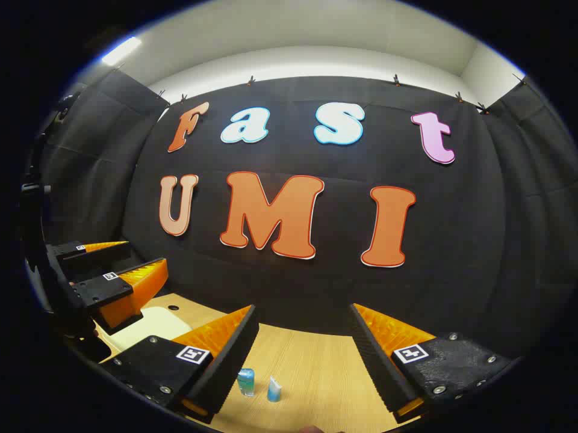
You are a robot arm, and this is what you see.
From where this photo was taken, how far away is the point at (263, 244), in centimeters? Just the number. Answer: 64.2
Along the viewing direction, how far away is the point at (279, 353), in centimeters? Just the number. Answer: 51.7
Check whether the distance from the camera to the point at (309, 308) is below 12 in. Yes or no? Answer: No.
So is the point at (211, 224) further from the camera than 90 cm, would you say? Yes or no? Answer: No.
